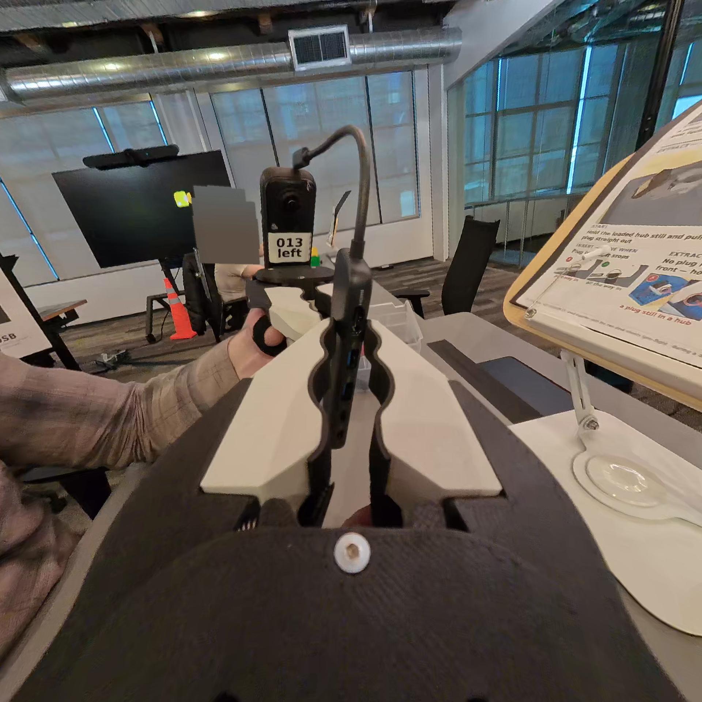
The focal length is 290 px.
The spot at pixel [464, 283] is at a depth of 126 centimeters.
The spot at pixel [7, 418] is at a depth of 32 centimeters.
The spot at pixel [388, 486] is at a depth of 7 centimeters.
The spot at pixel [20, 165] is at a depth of 387 centimeters.
